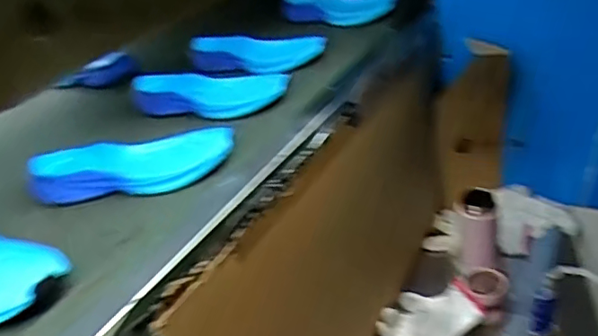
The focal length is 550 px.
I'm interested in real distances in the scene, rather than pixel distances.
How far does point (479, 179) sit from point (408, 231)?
0.222 meters

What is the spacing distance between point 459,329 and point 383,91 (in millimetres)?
396

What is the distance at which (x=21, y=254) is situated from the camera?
51.8cm

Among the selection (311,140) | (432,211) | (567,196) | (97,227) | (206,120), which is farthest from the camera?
(567,196)

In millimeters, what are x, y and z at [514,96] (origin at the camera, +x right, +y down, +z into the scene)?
(408, -135, 1045)

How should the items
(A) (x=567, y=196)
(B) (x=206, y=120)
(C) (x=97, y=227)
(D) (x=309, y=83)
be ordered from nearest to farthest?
(C) (x=97, y=227) → (B) (x=206, y=120) → (D) (x=309, y=83) → (A) (x=567, y=196)

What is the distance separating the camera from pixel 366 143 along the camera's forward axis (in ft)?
2.786

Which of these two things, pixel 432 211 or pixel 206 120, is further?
pixel 432 211

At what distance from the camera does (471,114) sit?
1049mm

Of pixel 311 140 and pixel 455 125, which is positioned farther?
pixel 455 125

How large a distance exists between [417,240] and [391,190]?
158 millimetres

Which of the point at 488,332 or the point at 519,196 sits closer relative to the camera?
the point at 488,332

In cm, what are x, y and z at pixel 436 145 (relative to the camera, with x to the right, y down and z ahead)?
(26.9, -4.3, 108.1)

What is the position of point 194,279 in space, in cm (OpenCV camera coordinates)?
(-9.9, 10.6, 52.4)

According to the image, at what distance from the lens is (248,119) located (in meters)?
0.734

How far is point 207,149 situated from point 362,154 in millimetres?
304

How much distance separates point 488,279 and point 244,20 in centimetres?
82.0

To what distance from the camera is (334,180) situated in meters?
0.879

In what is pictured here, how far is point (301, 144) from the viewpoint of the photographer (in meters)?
0.652

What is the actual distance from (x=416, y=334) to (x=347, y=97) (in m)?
0.410

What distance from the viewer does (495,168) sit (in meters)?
1.181

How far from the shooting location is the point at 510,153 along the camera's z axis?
1160mm

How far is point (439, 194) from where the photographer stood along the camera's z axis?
1.147 meters
